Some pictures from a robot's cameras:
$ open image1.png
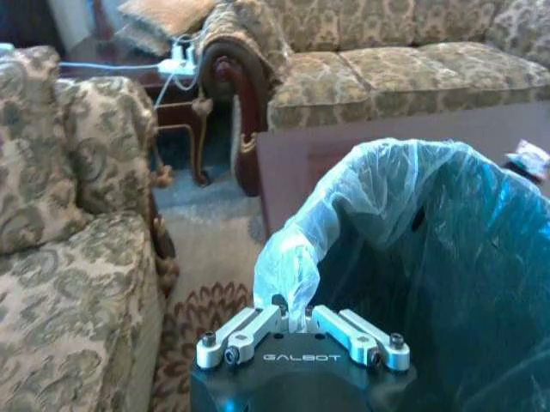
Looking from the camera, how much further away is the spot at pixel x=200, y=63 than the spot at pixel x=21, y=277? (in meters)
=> roughly 0.59 meters
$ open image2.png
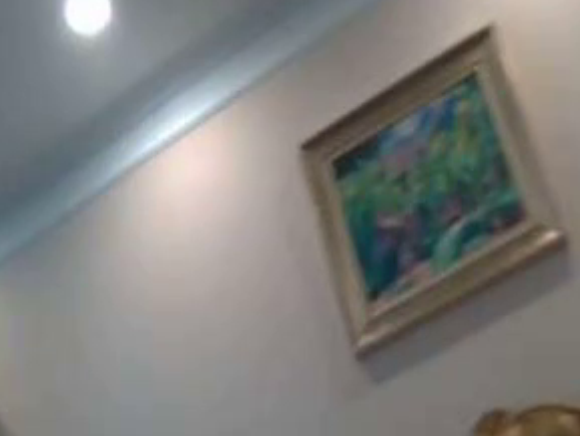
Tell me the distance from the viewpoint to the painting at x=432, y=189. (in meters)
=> roughly 2.30 meters
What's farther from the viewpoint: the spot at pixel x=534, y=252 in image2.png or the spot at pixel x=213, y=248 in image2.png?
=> the spot at pixel x=213, y=248 in image2.png
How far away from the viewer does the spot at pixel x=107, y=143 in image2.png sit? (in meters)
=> roughly 2.84 meters
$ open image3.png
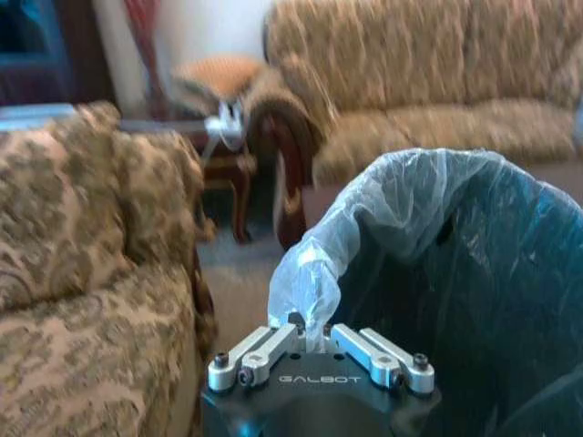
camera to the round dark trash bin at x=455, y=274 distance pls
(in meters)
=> roughly 0.26 meters
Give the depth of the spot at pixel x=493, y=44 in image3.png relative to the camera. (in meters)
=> roughly 1.83 meters
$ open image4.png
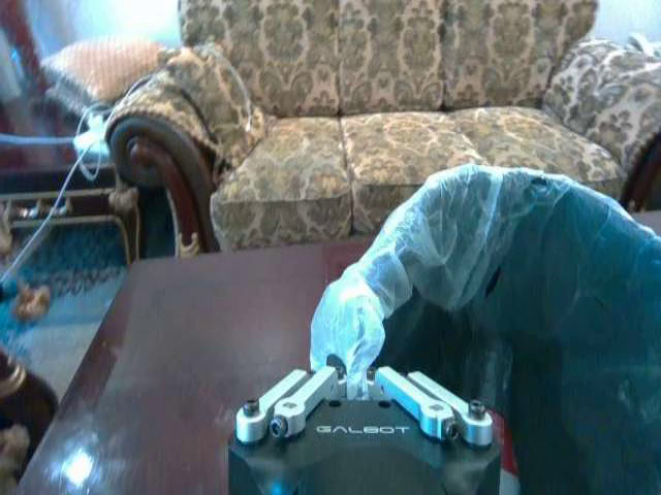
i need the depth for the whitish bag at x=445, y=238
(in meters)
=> roughly 0.25 meters
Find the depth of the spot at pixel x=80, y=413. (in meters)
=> roughly 0.57 meters
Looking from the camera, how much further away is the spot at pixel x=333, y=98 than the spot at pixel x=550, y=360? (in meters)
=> roughly 1.36 meters
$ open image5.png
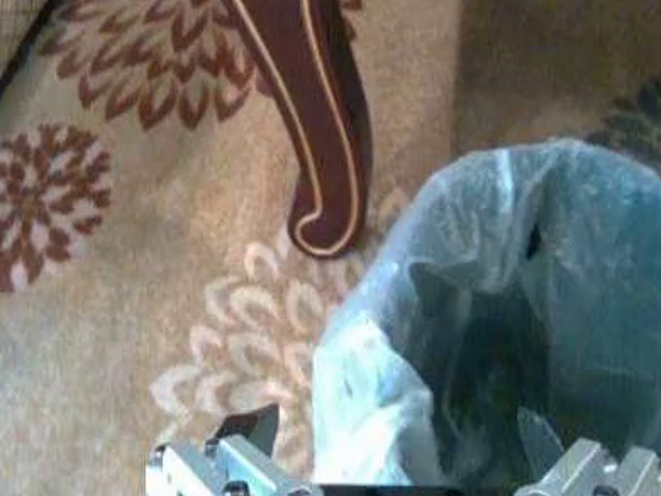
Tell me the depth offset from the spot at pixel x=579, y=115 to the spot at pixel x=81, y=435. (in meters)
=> roughly -0.10 meters
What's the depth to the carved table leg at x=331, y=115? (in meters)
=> roughly 0.53 meters
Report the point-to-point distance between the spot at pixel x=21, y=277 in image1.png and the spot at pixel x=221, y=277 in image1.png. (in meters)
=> roughly 0.70 meters
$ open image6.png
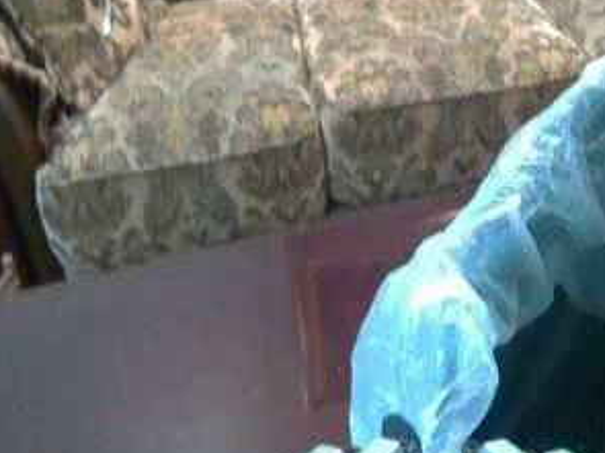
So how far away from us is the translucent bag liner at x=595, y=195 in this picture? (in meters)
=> roughly 0.23 meters
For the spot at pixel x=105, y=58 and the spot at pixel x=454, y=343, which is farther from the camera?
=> the spot at pixel x=105, y=58
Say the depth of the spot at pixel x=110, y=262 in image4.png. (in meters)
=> roughly 1.62 meters
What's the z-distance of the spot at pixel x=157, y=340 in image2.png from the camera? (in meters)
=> roughly 2.62 meters
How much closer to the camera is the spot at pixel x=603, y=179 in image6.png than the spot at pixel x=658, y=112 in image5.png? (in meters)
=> 0.43 meters
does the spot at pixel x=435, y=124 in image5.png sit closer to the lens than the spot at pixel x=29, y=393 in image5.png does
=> no
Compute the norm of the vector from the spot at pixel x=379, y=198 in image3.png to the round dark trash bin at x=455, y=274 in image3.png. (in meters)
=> roughly 0.10 meters
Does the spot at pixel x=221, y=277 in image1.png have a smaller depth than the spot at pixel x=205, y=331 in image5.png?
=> no
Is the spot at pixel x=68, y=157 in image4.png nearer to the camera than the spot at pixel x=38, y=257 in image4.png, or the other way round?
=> the spot at pixel x=68, y=157 in image4.png
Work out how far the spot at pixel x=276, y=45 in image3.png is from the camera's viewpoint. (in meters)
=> roughly 1.79 meters
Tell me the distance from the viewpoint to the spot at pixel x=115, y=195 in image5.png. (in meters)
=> roughly 0.72 meters
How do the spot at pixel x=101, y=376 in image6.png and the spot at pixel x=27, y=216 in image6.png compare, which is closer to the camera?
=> the spot at pixel x=101, y=376 in image6.png
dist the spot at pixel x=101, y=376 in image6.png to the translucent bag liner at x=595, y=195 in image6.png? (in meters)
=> roughly 0.65 meters
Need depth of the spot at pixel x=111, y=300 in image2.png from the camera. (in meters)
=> roughly 2.75 meters
